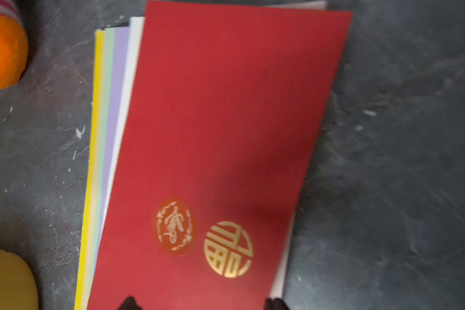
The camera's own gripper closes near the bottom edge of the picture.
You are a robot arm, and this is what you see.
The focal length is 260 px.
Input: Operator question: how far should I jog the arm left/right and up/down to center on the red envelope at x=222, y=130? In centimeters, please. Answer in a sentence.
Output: Depth aside, aligning with the red envelope needs a move of 0.6 centimeters to the right and 4.1 centimeters up.
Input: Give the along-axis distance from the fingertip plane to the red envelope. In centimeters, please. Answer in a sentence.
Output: Counting only the direction the gripper points, the red envelope is ahead of the jaw tips by 6.4 centimeters.
